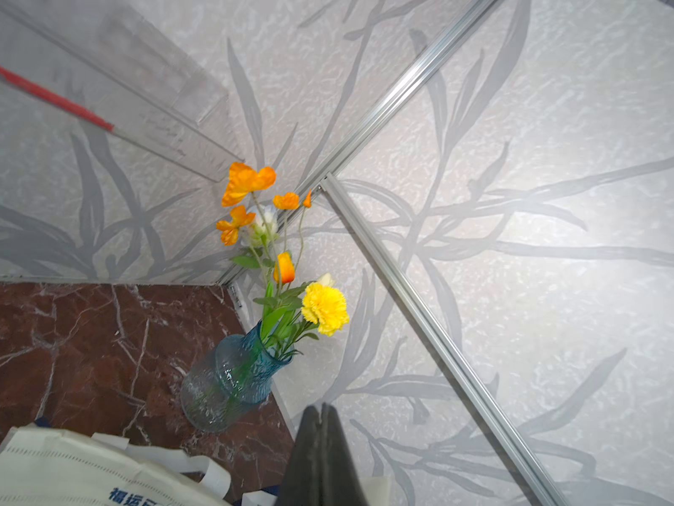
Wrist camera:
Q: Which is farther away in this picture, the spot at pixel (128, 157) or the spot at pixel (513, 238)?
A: The spot at pixel (513, 238)
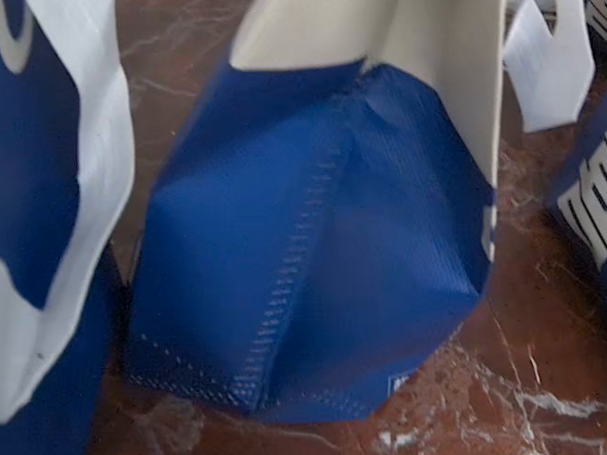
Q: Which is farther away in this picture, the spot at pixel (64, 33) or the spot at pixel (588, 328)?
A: The spot at pixel (588, 328)
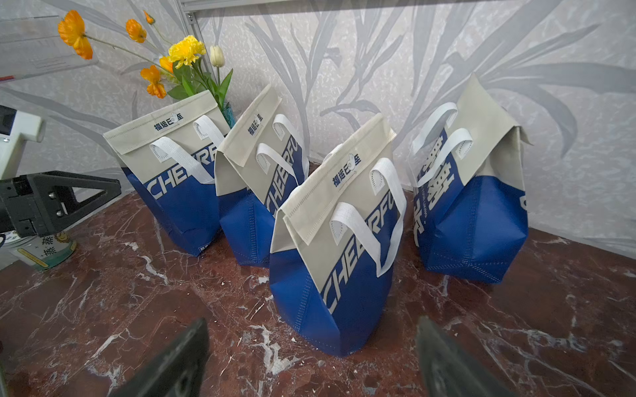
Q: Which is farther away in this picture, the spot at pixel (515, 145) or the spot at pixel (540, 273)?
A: The spot at pixel (540, 273)
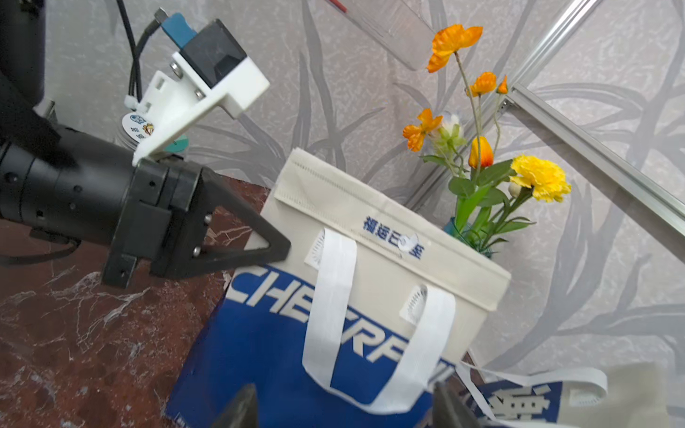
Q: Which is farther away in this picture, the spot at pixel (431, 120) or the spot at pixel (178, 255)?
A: The spot at pixel (431, 120)
